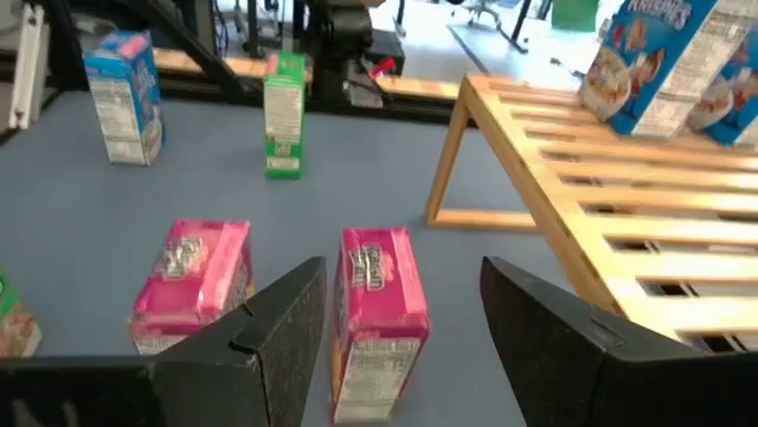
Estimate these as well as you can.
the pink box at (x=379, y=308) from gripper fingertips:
8 centimeters
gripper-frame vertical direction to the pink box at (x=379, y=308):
down
